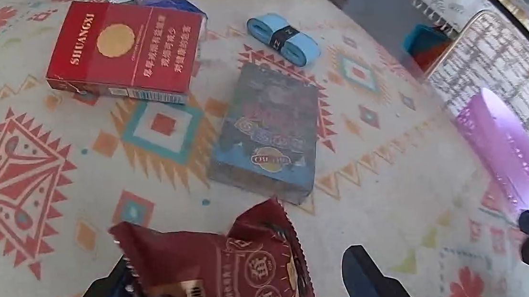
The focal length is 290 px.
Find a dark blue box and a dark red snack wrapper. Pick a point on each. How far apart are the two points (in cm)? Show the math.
Dark blue box: at (268, 129), depth ~ 16.0 cm
Dark red snack wrapper: at (229, 287), depth ~ 9.7 cm
Offset in the image plane ~ 6.6 cm
Depth offset = 16.0 - 9.7 = 6.3 cm
Distance = sqrt(offset in the image plane**2 + depth offset**2) = sqrt(6.6**2 + 6.3**2) = 9.1 cm
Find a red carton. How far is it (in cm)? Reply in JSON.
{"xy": [126, 50], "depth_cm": 14.8}
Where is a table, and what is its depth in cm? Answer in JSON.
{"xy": [10, 159], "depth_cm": 12.8}
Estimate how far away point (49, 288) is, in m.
0.10
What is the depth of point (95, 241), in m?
0.12
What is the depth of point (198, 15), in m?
0.16
